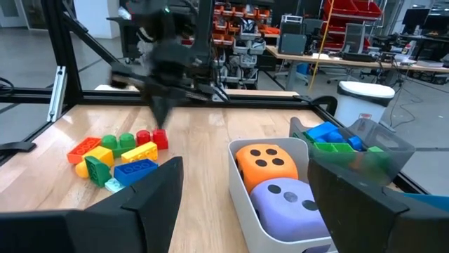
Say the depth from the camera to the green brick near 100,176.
36.2 cm
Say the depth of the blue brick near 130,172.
36.2 cm
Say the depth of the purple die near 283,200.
25.9 cm
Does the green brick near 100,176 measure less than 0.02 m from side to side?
no
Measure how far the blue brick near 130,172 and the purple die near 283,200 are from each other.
24.3 cm
